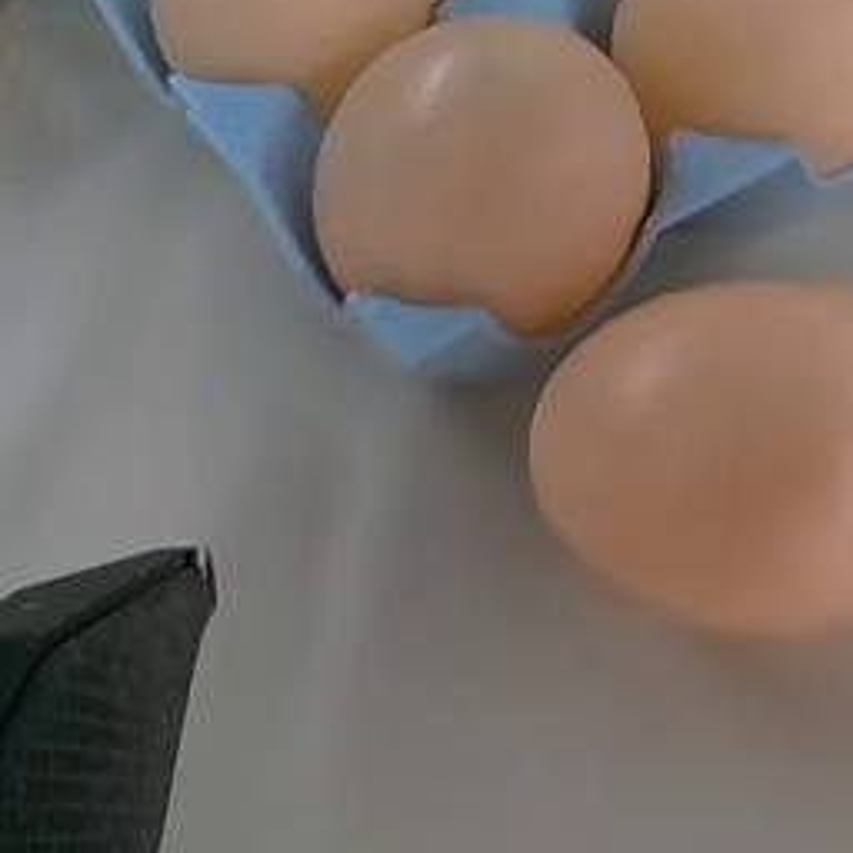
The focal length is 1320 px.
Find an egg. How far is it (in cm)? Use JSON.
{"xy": [484, 164], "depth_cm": 16.1}
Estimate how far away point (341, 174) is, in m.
0.166
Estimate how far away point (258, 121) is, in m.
0.181
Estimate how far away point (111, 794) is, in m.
0.082
